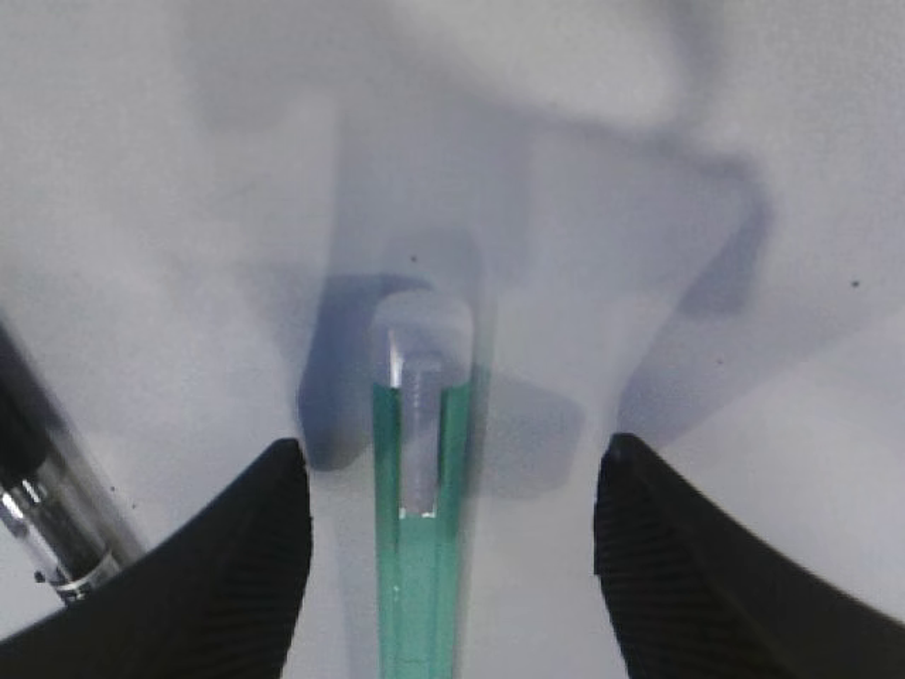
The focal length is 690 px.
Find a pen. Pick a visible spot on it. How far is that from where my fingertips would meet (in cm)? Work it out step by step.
Where the fingertips would meet: pixel (448, 458), depth ≈ 12.1 cm
Pen: pixel (422, 331), depth ≈ 10.2 cm
Forward = object depth - fingertip depth = 10.2 - 12.1 = -1.9 cm
Right of the fingertips ≈ -0.4 cm
Down from the fingertips ≈ -2.3 cm
Straight-line distance = sqrt(forward^2 + right^2 + down^2) = sqrt((-1.9)^2 + (-0.4)^2 + (-2.3)^2) = 3.0 cm
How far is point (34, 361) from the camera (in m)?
0.116
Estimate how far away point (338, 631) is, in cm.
15.2
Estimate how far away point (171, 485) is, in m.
0.130
